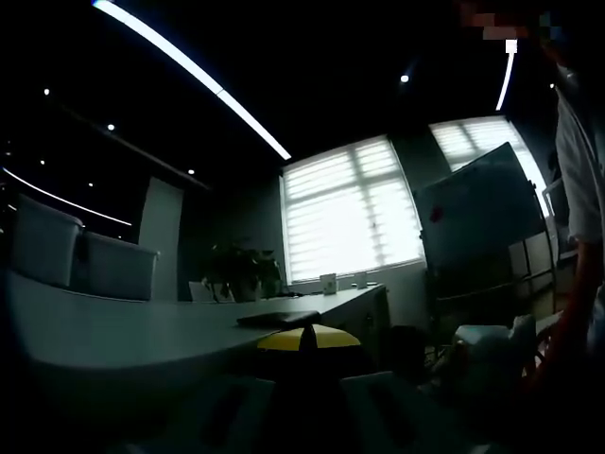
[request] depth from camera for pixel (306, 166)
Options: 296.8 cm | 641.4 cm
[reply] 296.8 cm
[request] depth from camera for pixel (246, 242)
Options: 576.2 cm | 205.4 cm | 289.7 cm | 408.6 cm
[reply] 289.7 cm
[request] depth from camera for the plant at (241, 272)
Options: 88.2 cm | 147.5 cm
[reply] 88.2 cm
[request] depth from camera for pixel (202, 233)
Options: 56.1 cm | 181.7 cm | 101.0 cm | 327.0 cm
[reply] 327.0 cm
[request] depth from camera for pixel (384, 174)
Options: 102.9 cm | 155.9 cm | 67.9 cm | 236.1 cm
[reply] 236.1 cm
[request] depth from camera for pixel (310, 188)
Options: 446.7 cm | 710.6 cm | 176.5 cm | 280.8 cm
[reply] 280.8 cm
